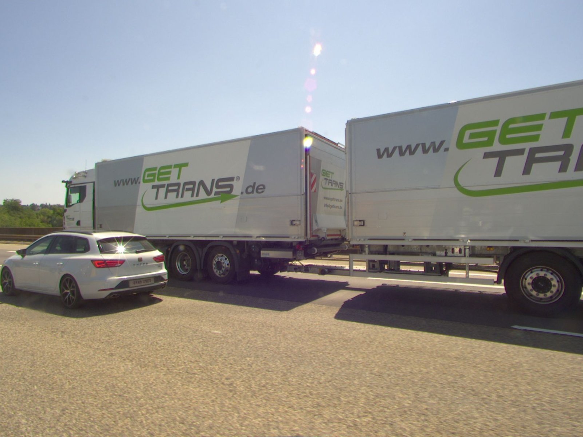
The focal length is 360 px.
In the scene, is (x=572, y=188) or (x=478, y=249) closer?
(x=572, y=188)

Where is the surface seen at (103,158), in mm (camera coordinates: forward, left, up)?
(12451, 6525, 2006)

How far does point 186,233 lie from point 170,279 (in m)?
3.01

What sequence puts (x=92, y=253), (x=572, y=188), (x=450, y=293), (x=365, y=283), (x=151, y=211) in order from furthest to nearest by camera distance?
(x=151, y=211) → (x=365, y=283) → (x=450, y=293) → (x=92, y=253) → (x=572, y=188)

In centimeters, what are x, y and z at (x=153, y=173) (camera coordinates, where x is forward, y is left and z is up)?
(1079, 414, 130)

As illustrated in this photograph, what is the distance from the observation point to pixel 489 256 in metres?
6.56

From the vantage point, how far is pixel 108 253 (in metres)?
6.53

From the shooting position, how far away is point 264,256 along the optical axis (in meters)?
8.85

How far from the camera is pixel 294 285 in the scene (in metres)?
9.08

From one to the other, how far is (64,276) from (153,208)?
4.24 metres

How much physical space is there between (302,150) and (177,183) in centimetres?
413

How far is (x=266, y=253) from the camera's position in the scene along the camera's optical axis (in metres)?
8.89

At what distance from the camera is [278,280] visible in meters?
10.0

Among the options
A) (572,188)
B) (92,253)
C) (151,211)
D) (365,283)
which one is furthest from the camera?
(151,211)

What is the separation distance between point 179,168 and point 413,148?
21.1 feet

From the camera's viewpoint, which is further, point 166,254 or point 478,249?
point 166,254

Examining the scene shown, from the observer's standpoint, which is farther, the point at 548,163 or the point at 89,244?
the point at 89,244

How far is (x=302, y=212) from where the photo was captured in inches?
318

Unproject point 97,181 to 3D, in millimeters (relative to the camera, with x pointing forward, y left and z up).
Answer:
(12226, 6614, 1192)

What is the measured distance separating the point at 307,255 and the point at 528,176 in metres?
4.72

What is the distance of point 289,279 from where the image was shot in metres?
10.2

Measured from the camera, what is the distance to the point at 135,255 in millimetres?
6789

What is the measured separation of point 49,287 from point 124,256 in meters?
1.86
